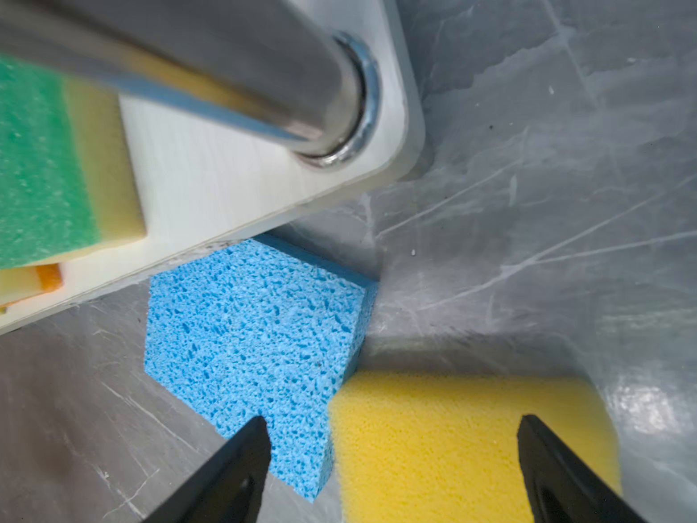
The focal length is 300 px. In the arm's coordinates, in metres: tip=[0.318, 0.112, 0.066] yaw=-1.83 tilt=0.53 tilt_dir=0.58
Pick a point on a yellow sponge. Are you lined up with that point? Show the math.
Yellow sponge: pixel (422, 432)
Where the gripper would land: (436, 356)
Gap right in the image ~ 0.001 m
Gap up in the image ~ -0.020 m
Image right, in the arm's axes = (cos(yaw), sin(yaw)) = (cos(-1.83), sin(-1.83)) = (-0.256, -0.967)
Image up, in the arm's axes = (-sin(yaw), cos(yaw)) = (0.967, -0.256)
Move = gap right * image right + gap up * image up = 0.001 * (-0.256, -0.967) + (-0.020) * (0.967, -0.256) = (-0.020, 0.004) m
Goal = tip + move = (0.318, 0.112) + (-0.020, 0.004) = (0.298, 0.116) m
Distance to move = sqrt((-0.020)**2 + 0.004**2) = 0.02040 m
Lined up (within 0.02 m)? 0.02040 >= 0.02, so no
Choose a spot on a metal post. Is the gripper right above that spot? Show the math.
Metal post: pixel (238, 62)
Where the gripper would land: (436, 356)
Gap right in the image ~ -0.003 m
Gap up in the image ~ 0.083 m
Image right, in the arm's axes = (cos(yaw), sin(yaw)) = (cos(-1.83), sin(-1.83)) = (-0.256, -0.967)
Image up, in the arm's axes = (-sin(yaw), cos(yaw)) = (0.967, -0.256)
Move = gap right * image right + gap up * image up = -0.003 * (-0.256, -0.967) + 0.083 * (0.967, -0.256) = (0.081, -0.018) m
Goal = tip + move = (0.318, 0.112) + (0.081, -0.018) = (0.399, 0.094) m
Distance to move = sqrt(0.081**2 + (-0.018)**2) = 0.083 m
Lined up (within 0.02 m)? 0.083 >= 0.02, so no
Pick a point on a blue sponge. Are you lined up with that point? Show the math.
Blue sponge: pixel (258, 315)
Where the gripper would land: (436, 356)
Gap right in the image ~ -0.096 m
Gap up in the image ~ 0.013 m
Image right, in the arm's axes = (cos(yaw), sin(yaw)) = (cos(-1.83), sin(-1.83)) = (-0.256, -0.967)
Image up, in the arm's axes = (-sin(yaw), cos(yaw)) = (0.967, -0.256)
Move = gap right * image right + gap up * image up = -0.096 * (-0.256, -0.967) + 0.013 * (0.967, -0.256) = (0.037, 0.090) m
Goal = tip + move = (0.318, 0.112) + (0.037, 0.090) = (0.355, 0.202) m
Distance to move = sqrt(0.037**2 + 0.090**2) = 0.097 m
Lined up (within 0.02 m)? 0.097 >= 0.02, so no
